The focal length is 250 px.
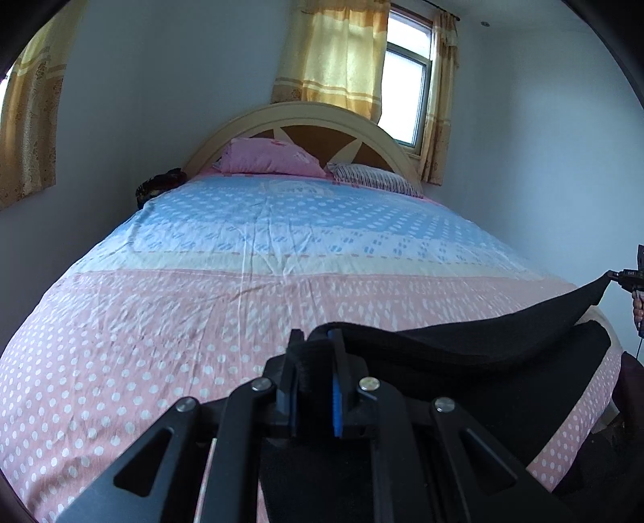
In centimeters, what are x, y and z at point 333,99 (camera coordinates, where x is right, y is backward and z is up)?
(14.4, -149.9, 131.2)

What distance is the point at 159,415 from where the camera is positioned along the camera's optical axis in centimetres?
14.6

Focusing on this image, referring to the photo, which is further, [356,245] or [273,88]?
[273,88]

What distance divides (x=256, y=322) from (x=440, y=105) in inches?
89.60

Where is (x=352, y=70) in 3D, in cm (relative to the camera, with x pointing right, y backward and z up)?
(29.7, -139.4, 157.5)

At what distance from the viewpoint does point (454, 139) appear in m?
1.725

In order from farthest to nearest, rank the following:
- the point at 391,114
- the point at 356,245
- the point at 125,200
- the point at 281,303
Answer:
1. the point at 391,114
2. the point at 125,200
3. the point at 356,245
4. the point at 281,303

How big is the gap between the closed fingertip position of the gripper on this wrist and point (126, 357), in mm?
202

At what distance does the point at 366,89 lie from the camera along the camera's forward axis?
58.28 inches

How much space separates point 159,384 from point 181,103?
1917mm

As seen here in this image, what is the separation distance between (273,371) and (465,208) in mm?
2606

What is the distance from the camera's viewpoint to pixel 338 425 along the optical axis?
6.6 centimetres

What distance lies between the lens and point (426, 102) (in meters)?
1.588

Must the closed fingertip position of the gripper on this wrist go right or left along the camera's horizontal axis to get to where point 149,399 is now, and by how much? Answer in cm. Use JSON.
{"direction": "left", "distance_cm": 14.1}

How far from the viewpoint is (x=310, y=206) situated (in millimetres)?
774

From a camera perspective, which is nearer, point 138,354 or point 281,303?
point 138,354

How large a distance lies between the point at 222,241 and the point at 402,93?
2.110 m

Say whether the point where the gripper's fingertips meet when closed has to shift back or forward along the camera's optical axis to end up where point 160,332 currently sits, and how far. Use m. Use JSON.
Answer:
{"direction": "forward", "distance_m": 0.096}

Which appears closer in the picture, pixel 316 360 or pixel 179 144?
pixel 316 360

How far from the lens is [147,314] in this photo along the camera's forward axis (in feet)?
0.800

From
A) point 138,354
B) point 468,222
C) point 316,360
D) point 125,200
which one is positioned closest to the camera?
point 316,360

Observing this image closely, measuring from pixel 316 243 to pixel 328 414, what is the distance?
0.433m

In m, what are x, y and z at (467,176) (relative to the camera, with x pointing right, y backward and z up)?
(1.493, -1.922, 0.957)

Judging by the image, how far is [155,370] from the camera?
184mm

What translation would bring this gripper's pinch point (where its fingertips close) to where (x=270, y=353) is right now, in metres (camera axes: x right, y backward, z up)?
(-0.044, -0.109, -0.046)

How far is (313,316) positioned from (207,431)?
0.244 metres

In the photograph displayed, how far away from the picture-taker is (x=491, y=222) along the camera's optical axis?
1.761 metres
